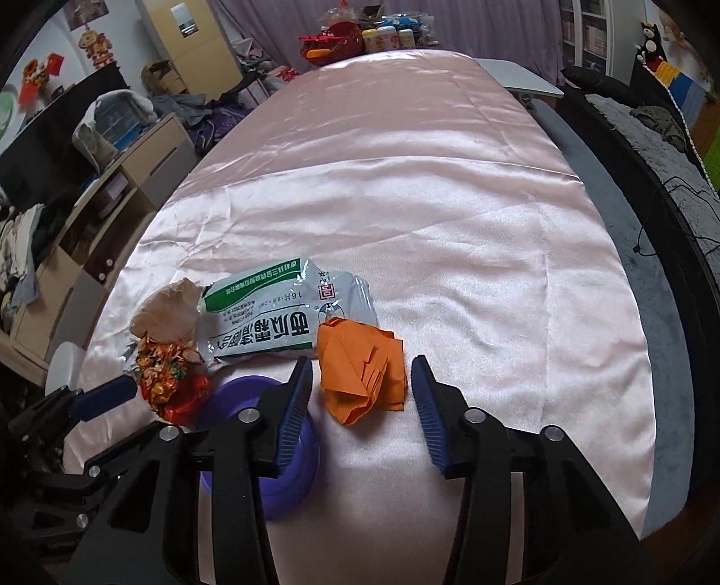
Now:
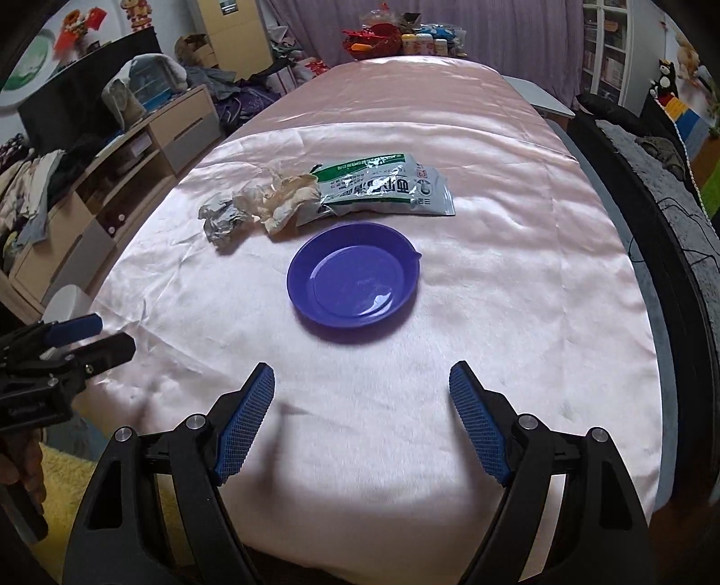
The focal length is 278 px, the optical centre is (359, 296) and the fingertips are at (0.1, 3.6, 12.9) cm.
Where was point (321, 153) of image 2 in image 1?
[246, 225]
